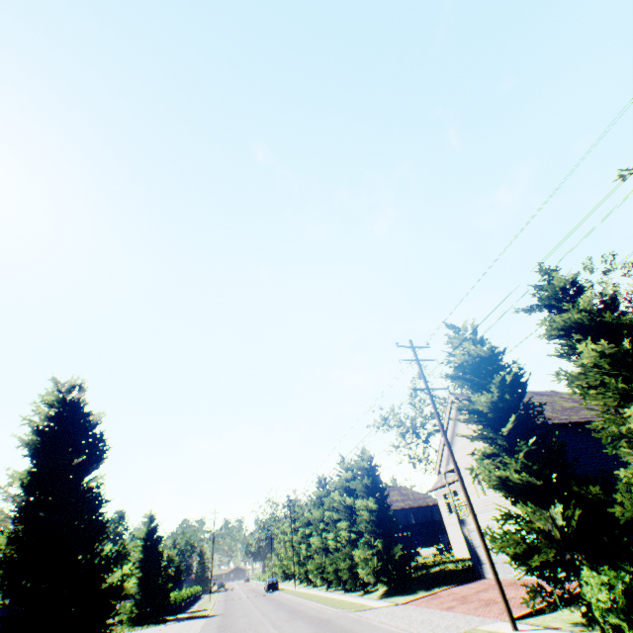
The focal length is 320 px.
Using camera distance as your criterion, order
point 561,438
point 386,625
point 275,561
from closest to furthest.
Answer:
point 386,625
point 561,438
point 275,561

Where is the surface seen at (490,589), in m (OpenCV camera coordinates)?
(9.82, 15.47, 17.91)

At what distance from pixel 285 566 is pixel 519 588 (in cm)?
5499

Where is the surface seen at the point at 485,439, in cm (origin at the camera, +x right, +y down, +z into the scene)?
(741, 541, 1390)

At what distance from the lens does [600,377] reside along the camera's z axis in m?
9.91

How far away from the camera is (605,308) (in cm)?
1071

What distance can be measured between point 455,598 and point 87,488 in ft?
71.8

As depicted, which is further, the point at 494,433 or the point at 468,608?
the point at 468,608

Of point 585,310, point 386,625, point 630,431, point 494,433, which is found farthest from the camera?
point 386,625

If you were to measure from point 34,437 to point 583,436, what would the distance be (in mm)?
32520

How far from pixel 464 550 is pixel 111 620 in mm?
28897

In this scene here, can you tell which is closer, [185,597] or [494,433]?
[494,433]

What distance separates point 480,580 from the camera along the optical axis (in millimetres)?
21047

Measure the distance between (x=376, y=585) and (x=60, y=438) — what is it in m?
31.7

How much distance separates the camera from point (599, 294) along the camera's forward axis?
10.6 metres

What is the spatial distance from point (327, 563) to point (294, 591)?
1181cm

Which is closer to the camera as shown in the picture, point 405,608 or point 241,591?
point 405,608

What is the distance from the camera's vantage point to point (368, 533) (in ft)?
87.4

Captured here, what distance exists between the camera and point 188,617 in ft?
99.1

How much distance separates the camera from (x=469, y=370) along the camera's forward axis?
51.1 ft

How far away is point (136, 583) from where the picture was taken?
33.3 metres

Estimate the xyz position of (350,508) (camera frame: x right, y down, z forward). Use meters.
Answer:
(3.43, 19.36, 31.86)

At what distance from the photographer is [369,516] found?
86.2 ft
